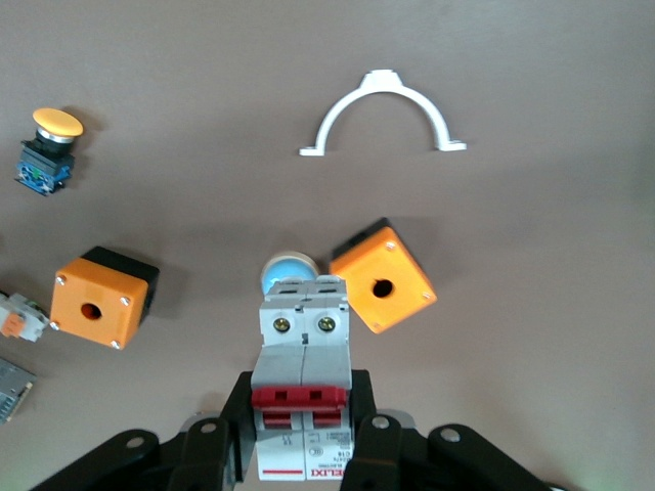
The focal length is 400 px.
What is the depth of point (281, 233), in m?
0.425
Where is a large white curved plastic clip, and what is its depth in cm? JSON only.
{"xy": [379, 81], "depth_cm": 34.9}
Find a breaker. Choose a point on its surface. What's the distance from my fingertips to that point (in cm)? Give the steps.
Where the fingertips would meet: at (303, 391), depth: about 16.4 cm
Breaker: at (301, 384), depth: about 13.9 cm
Ahead = object depth - fingertip depth = 13.9 - 16.4 = -2.5 cm
Right of the fingertips: about 0.1 cm
Down from the fingertips: about -1.1 cm
Distance = sqrt(ahead^2 + right^2 + down^2) = sqrt((-2.5)^2 + 0.1^2 + (-1.1)^2) = 2.7 cm
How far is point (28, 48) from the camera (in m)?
0.360
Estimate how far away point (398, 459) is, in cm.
10.1
